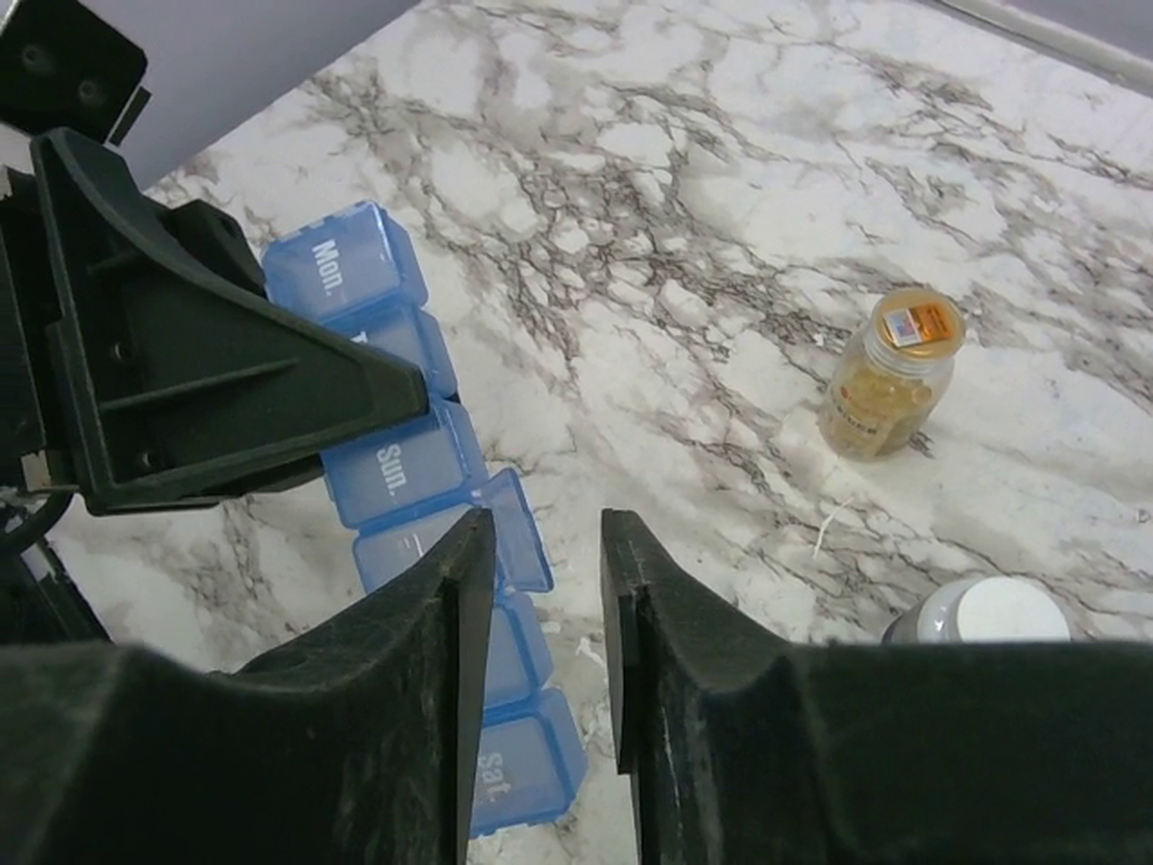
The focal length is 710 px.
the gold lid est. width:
0.038 m.
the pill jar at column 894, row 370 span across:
0.046 m.
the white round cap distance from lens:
0.258 m.
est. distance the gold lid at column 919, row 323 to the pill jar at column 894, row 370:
0.022 m.
